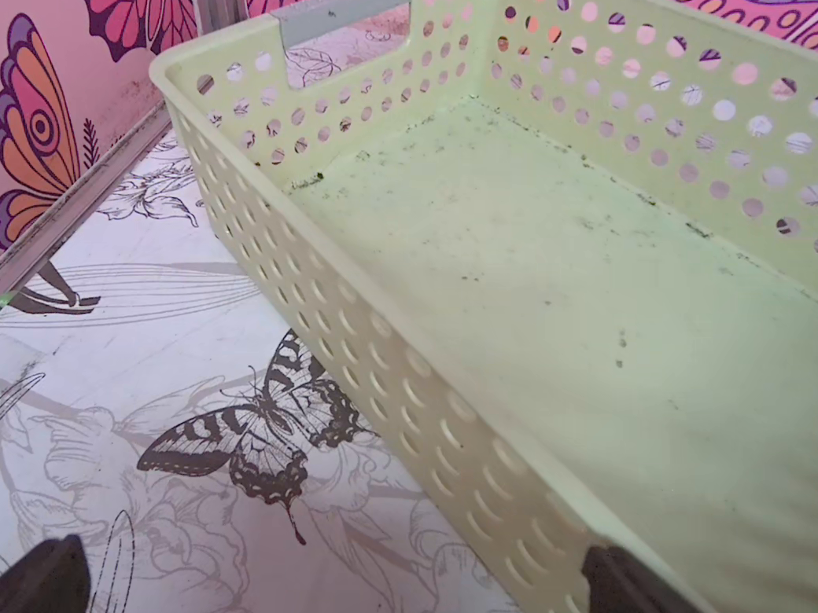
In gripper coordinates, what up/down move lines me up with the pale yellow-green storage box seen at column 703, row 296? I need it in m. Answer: You'd move 0.03 m down.
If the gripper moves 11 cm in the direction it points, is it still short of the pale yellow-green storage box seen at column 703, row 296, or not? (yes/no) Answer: yes
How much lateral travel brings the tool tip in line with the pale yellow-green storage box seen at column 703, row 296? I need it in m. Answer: It comes to 0.16 m right.
